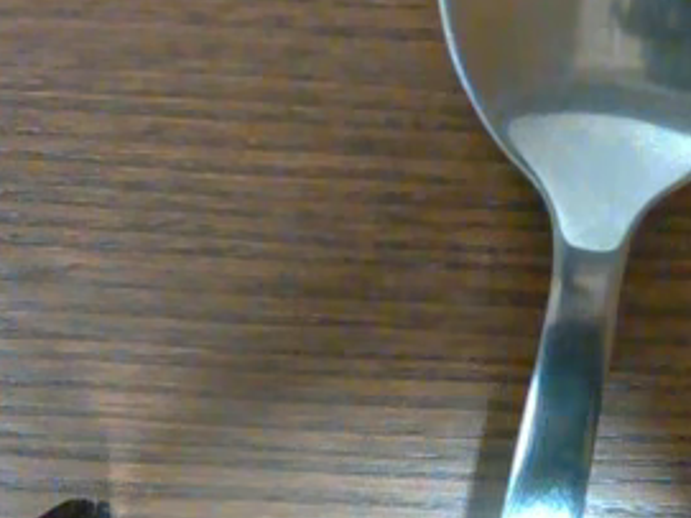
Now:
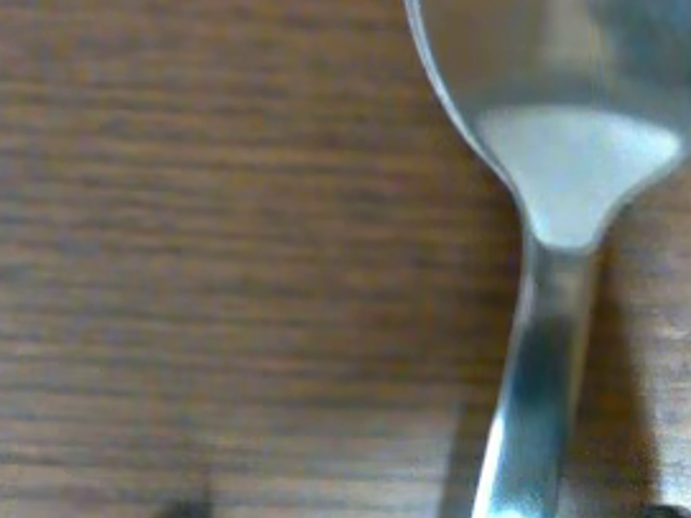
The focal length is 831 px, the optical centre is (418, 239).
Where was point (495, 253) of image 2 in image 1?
[528, 255]
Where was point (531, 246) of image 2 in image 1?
[560, 248]
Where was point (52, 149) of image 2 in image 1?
[97, 155]
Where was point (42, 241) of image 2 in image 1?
[86, 243]
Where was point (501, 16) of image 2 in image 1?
[533, 27]
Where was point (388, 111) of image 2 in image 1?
[422, 118]
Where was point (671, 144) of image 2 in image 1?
out of view
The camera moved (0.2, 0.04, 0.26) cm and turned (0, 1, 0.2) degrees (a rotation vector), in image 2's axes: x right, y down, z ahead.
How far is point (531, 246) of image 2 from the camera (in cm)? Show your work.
In image 1: (560, 248)
Lens distortion: small
Without the rotation = (560, 248) rotated by (0, -1, -0.2) degrees = (545, 248)
Disparity in x = 545 − 531 = 14 px
Pixels from centre = 545 − 418 = 127 px
Depth = (focal length × move right − pixels from centre × move ahead) / disparity = (831 × 0.2 − 127 × 0.26) / 14 = (166.2 − 33.02) / 14 = 133.18 / 14 = 9.5 cm
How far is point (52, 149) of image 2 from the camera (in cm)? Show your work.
In image 1: (97, 155)
Lens distortion: small
Without the rotation = (97, 155) rotated by (0, -1, -0.2) degrees = (80, 156)
Disparity in x = 80 − 52 = 28 px
Pixels from centre = 80 − 418 = -338 px
Depth = (focal length × move right − pixels from centre × move ahead) / disparity = (831 × 0.2 − (-338) × 0.26) / 28 = (166.2 − (-87.88)) / 28 = 254.08 / 28 = 9.1 cm
